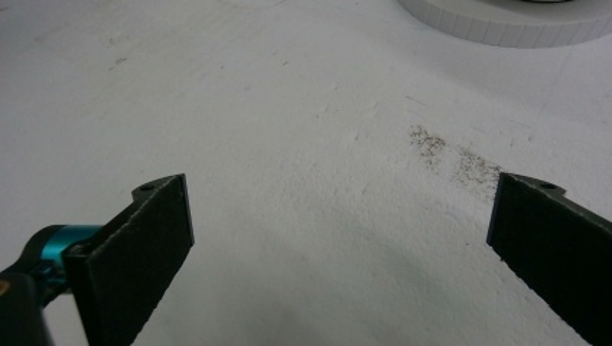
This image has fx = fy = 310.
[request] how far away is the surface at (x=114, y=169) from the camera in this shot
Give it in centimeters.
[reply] Approx. 17.3 cm.
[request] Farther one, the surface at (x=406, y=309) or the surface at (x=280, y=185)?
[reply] The surface at (x=280, y=185).
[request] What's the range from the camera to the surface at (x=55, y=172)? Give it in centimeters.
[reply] Approx. 17.7 cm.
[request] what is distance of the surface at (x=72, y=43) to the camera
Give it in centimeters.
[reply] Approx. 25.6 cm.
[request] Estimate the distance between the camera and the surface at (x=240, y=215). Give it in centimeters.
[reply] Approx. 14.9 cm.
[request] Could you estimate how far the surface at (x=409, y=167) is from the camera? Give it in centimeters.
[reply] Approx. 15.5 cm.
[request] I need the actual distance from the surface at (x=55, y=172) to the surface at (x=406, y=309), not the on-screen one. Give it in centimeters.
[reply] Approx. 19.7 cm.
